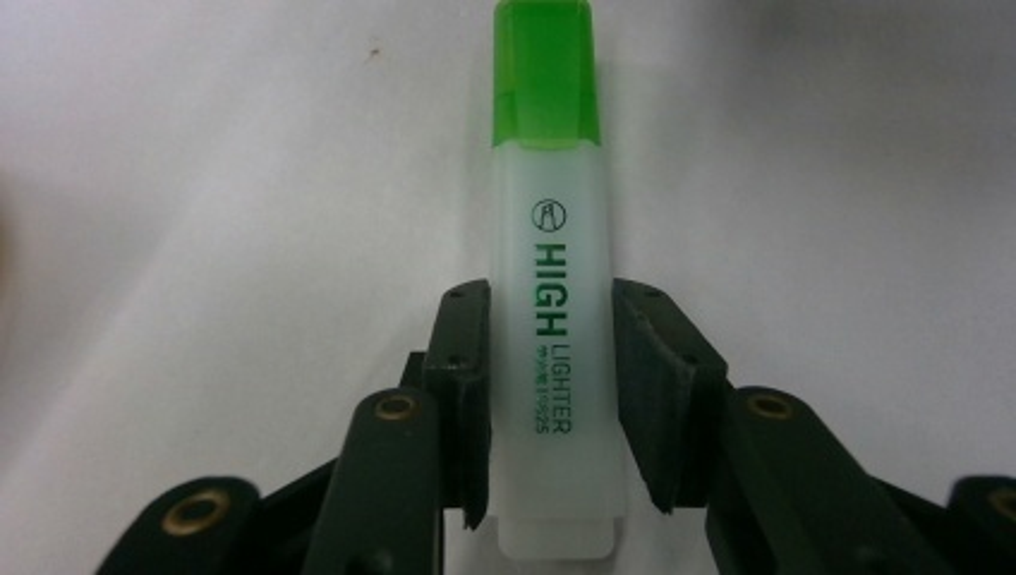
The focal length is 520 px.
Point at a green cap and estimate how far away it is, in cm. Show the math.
Position in the image: (545, 80)
Endpoints: (494, 74), (593, 74)
Apparent size = 593 - 494 = 99 px
Real size ≈ 2.1 cm
Depth = focal length * real size / apparent size = 520 * 2.1 / 99 = 11.0 cm
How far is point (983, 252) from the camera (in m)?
0.121
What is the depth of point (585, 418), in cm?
8.9
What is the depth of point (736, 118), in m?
0.140
